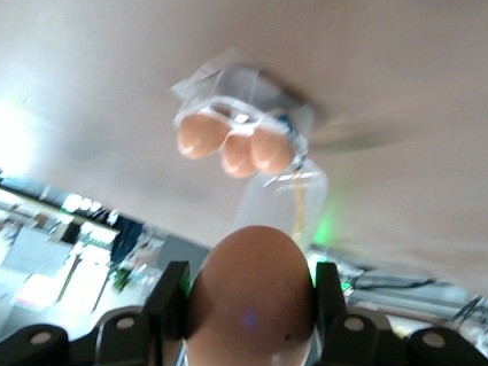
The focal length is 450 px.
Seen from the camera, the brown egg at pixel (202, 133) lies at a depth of 37 centimeters.
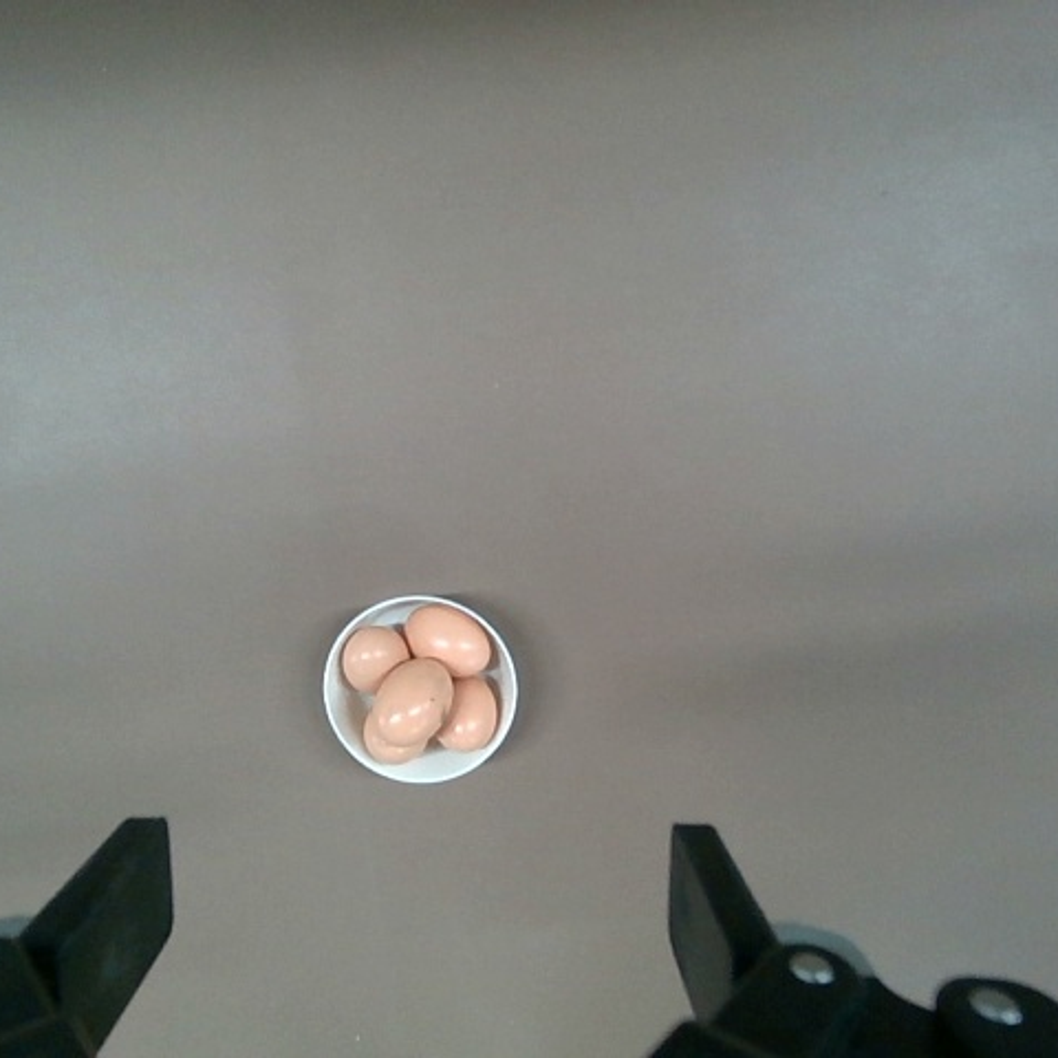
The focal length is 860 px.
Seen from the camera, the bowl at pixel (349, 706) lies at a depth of 54 centimeters.
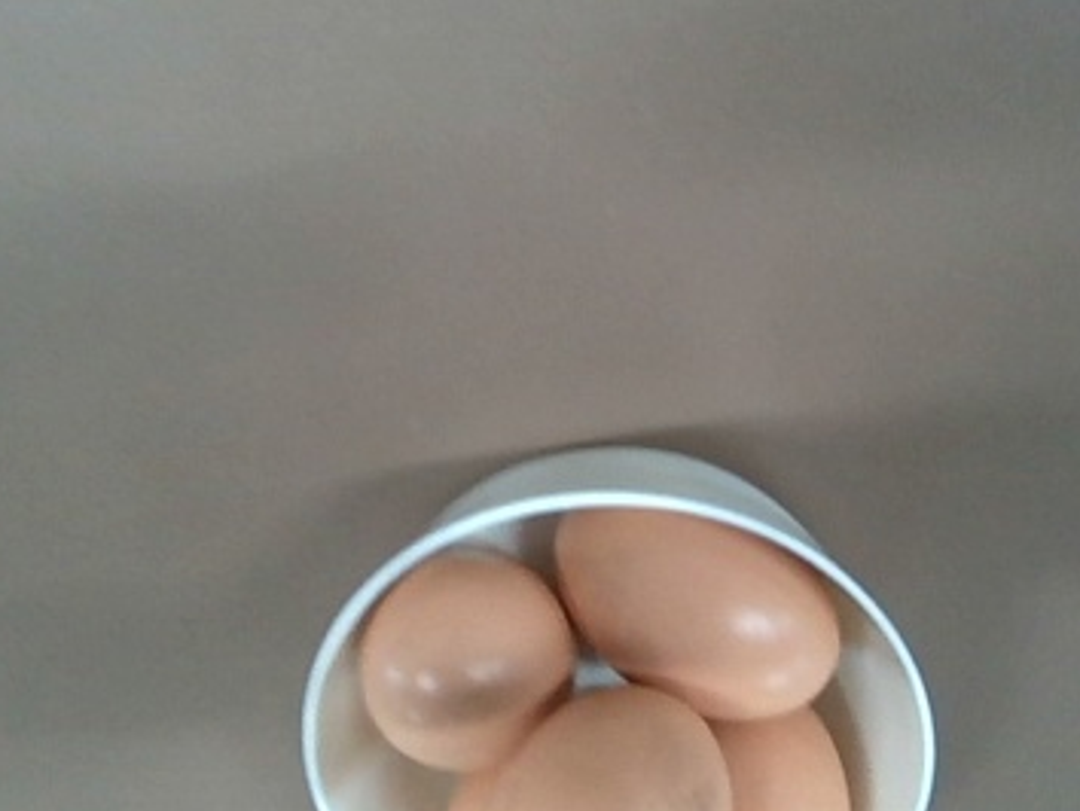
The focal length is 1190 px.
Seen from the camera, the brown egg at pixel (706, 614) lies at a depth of 22 centimeters.
